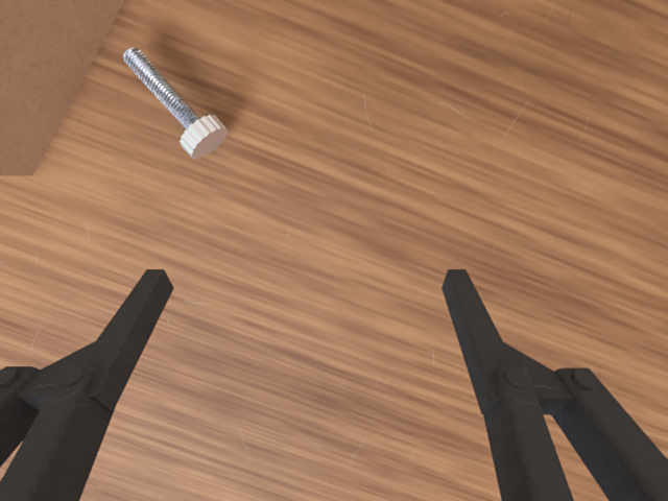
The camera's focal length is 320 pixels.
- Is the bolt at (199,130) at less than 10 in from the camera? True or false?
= true
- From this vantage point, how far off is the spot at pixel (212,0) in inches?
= 5.2
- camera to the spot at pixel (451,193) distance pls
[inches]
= 5.7
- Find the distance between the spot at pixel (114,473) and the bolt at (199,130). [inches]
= 7.9
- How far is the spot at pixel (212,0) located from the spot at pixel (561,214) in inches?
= 7.0
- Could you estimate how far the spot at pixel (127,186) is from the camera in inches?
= 5.9
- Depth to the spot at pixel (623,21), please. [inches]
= 5.1
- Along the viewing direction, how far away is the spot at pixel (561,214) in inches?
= 5.8
